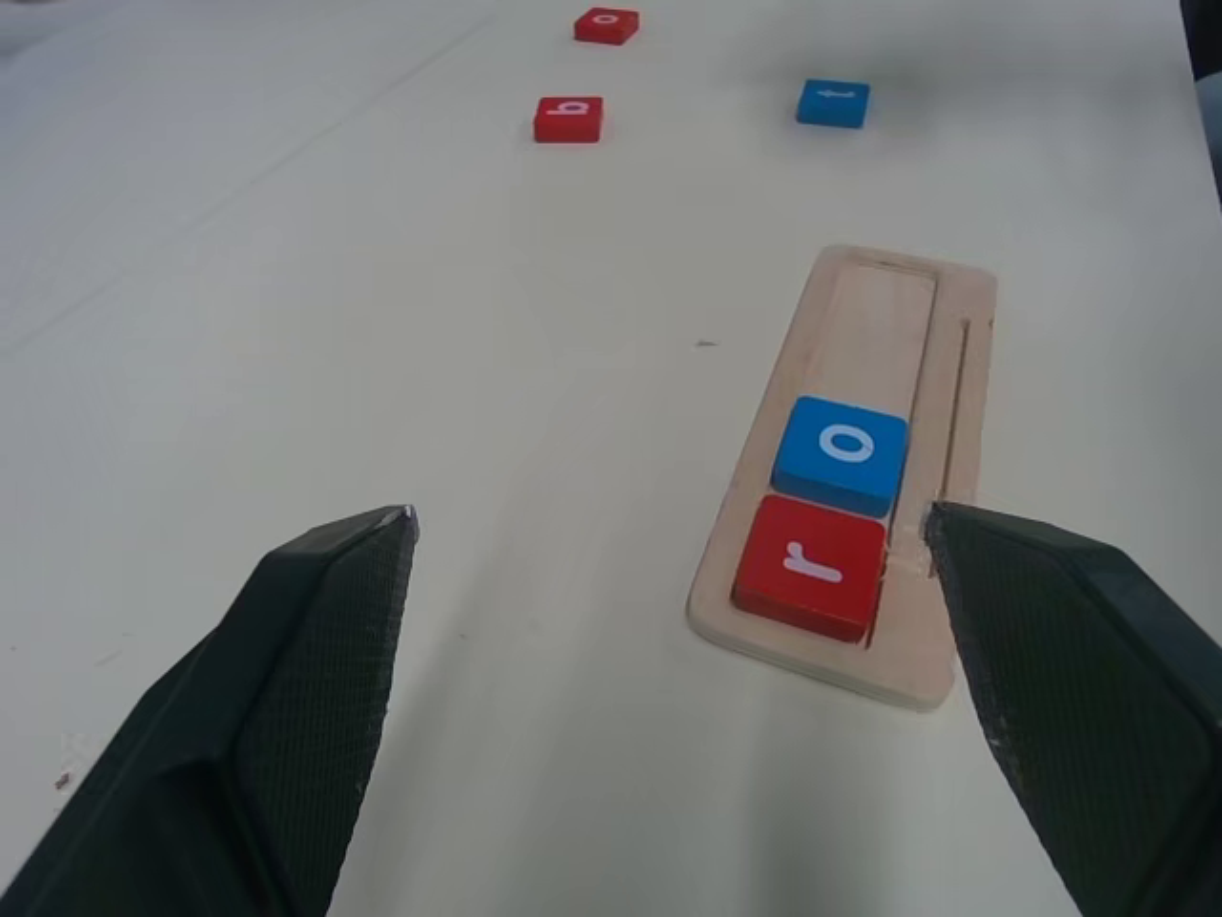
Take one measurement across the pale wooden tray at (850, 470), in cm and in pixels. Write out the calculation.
Real span: about 5.7 cm
Endpoints: (743, 451), (972, 493)
Apparent span = sqrt((972 - 743)^2 + (493 - 451)^2) = 233 px
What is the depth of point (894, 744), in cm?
15.0
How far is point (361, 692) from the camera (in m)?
0.082
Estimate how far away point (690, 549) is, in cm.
18.3
